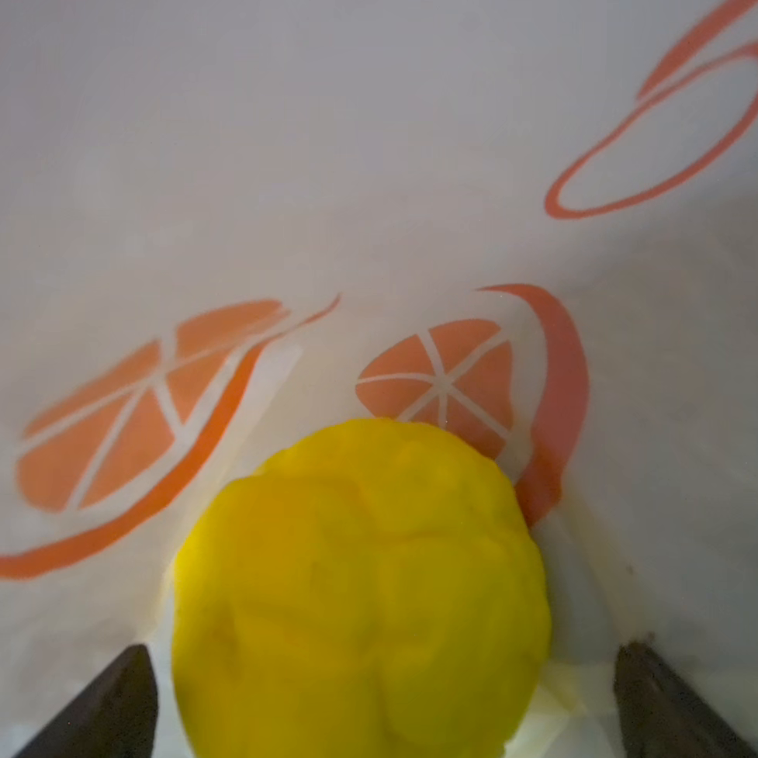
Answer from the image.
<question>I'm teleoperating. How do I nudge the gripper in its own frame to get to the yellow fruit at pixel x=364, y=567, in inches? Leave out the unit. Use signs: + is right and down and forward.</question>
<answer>(-0.1, -0.9, 0.1)</answer>
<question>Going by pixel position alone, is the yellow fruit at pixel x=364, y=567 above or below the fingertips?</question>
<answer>above</answer>
